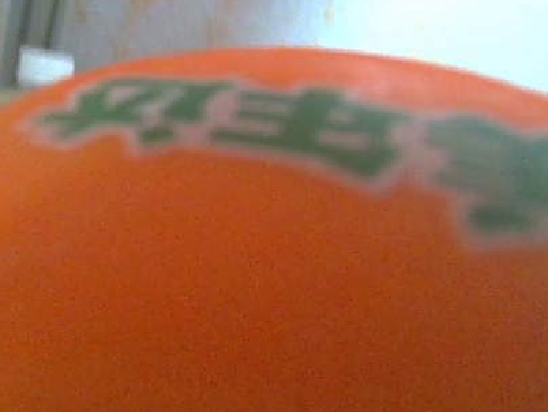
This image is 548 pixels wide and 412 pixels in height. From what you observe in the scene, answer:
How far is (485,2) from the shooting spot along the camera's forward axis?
32.7cm

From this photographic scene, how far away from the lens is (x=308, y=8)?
367mm

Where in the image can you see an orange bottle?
(241, 324)

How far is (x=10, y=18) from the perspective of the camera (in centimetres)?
41.9

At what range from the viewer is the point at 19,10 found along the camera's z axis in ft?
1.362

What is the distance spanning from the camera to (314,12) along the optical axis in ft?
1.205

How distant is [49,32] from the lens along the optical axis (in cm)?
43.9
